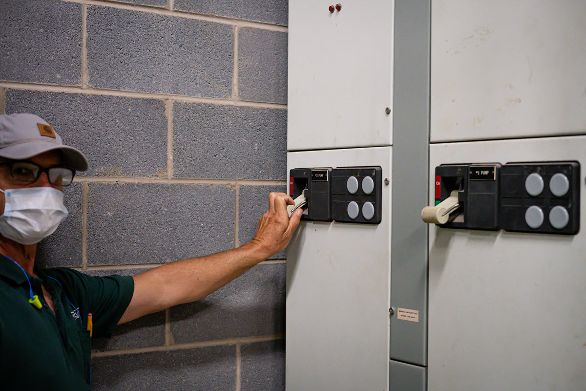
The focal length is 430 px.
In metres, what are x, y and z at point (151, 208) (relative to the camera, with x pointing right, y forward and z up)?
(-0.48, 1.43, -0.05)

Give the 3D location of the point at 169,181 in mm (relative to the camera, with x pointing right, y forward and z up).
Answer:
(-420, 1455, 47)

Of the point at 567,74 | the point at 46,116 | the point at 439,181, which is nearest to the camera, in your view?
the point at 567,74

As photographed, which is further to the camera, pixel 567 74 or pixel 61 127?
pixel 61 127

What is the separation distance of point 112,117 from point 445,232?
1077mm

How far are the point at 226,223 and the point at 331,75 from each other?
0.63 metres

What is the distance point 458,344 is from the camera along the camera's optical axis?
102 cm

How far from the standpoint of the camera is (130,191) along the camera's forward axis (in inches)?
55.5

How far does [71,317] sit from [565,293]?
1.19 m

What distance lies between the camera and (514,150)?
3.10ft

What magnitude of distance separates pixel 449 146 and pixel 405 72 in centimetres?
24

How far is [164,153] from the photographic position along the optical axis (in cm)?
145

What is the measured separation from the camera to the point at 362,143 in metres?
1.22

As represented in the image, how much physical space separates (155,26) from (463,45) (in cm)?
98

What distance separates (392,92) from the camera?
115 centimetres

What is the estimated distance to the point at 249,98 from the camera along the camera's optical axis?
1562mm

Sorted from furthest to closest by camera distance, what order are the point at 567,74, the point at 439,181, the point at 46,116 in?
the point at 46,116
the point at 439,181
the point at 567,74

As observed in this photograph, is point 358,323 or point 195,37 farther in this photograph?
point 195,37

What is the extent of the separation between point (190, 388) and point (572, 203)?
129 cm

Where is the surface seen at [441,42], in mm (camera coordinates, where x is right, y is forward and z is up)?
(368, 1058, 378)

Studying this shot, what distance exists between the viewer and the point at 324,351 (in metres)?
1.30

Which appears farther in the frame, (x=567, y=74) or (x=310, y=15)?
(x=310, y=15)

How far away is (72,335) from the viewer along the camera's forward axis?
112 centimetres
